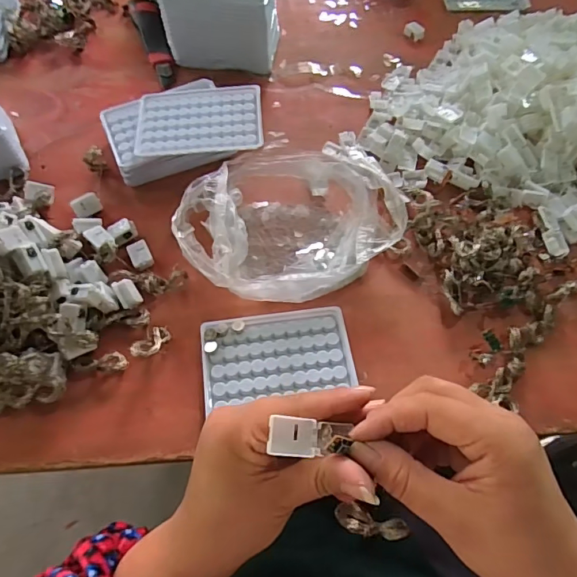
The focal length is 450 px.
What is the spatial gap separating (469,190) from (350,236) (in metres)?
0.17

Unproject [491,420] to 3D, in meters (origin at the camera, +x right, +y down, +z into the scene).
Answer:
(0.096, 0.062, 0.214)

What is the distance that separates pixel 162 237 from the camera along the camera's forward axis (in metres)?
0.47

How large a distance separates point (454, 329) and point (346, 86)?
0.35 m

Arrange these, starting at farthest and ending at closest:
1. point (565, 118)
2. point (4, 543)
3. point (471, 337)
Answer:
point (4, 543) → point (565, 118) → point (471, 337)

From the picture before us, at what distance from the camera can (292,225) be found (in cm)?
48.4

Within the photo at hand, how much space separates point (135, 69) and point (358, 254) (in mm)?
411

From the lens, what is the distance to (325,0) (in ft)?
2.25

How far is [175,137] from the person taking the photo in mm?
466

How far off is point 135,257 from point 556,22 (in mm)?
594

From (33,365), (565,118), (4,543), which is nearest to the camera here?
(33,365)

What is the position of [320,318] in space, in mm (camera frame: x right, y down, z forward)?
(30, 28, 423)

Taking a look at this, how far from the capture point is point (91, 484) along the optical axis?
0.85 metres

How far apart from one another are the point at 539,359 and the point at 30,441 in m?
0.45

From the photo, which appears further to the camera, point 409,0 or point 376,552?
point 409,0

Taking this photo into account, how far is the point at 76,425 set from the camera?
38.1 cm

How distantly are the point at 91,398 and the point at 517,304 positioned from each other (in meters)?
0.40

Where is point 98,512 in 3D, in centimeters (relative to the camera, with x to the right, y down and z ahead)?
(-35.5, 41.8, 84.7)

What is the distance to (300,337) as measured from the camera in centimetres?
41.1

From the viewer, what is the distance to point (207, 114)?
1.592 ft

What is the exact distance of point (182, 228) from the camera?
0.44m

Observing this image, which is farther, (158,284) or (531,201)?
(531,201)

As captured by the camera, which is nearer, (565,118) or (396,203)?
(396,203)
